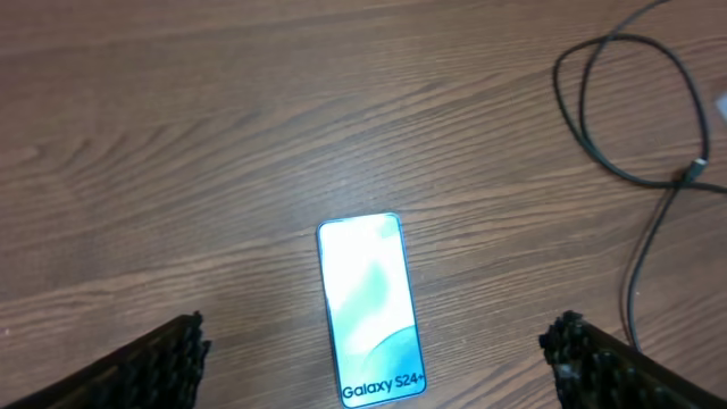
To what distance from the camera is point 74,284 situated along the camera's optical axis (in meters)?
0.295

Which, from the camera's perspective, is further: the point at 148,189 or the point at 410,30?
the point at 410,30

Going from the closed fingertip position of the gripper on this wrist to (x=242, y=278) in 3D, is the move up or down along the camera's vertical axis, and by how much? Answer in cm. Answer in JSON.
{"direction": "down", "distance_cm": 2.9}

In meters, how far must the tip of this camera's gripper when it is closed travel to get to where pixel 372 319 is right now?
0.236

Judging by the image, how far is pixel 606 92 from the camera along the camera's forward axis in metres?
0.420

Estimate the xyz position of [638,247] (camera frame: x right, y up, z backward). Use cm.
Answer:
(29.3, -4.4, -38.9)

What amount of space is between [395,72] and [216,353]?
1.021 ft

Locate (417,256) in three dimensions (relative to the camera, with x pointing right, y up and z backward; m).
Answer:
(0.050, -0.047, -0.346)

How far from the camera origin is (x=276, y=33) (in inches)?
14.39

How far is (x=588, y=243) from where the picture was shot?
38.0 centimetres

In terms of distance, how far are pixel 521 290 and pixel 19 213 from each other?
17.51 inches

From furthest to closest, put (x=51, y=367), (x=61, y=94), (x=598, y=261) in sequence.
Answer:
(x=598, y=261)
(x=61, y=94)
(x=51, y=367)

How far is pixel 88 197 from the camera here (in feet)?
1.012

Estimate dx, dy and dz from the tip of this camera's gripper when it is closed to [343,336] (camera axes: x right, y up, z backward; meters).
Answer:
(-0.017, -0.079, -0.220)

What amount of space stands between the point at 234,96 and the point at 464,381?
1.106 feet

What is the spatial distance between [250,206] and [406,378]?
7.97 inches

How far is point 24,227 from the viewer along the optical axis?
0.296m

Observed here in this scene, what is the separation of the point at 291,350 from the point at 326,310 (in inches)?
1.72

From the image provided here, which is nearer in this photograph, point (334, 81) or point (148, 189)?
point (148, 189)

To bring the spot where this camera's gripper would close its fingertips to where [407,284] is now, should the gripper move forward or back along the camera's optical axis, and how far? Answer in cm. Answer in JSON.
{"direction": "forward", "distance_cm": 23.7}

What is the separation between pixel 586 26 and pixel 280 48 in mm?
358

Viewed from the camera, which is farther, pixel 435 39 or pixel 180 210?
pixel 435 39

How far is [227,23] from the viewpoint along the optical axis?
0.359 m

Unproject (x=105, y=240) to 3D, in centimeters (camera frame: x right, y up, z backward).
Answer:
(-21.6, -2.9, -30.4)

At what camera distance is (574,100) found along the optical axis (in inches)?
16.13

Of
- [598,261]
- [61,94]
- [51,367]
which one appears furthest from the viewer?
[598,261]

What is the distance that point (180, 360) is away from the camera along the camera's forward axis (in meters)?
0.092
